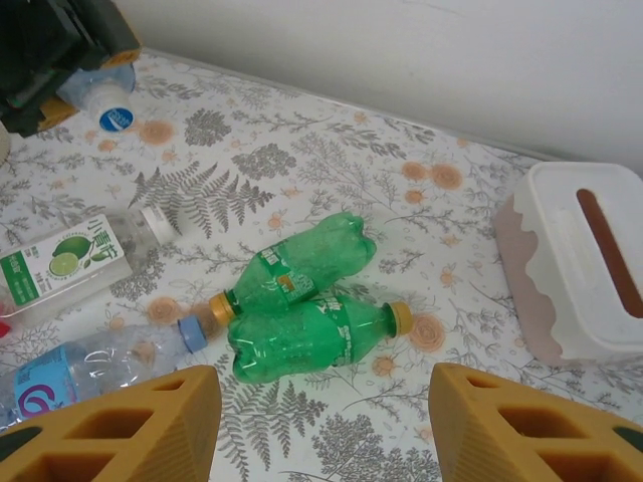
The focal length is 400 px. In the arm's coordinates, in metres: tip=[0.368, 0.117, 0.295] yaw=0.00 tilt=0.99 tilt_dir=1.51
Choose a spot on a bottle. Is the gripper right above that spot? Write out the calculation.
Bottle: pixel (317, 335)
Spot straight below the gripper: (297, 444)
Gap right in the image ~ 0.014 m
Gap up in the image ~ 0.077 m
Image right, in the arm's axes = (cos(yaw), sin(yaw)) = (cos(0.00), sin(0.00)) = (1.000, 0.000)
Image up, in the arm's axes = (-sin(yaw), cos(yaw)) = (0.000, 1.000)
Move = gap right * image right + gap up * image up = 0.014 * (1.000, 0.000) + 0.077 * (0.000, 1.000) = (0.014, 0.077) m
New position = tip + move = (0.368, 0.117) + (0.014, 0.077) = (0.382, 0.194) m
Distance to move = sqrt(0.014**2 + 0.077**2) = 0.078 m
Lined up (within 0.02 m)? 0.078 >= 0.02, so no
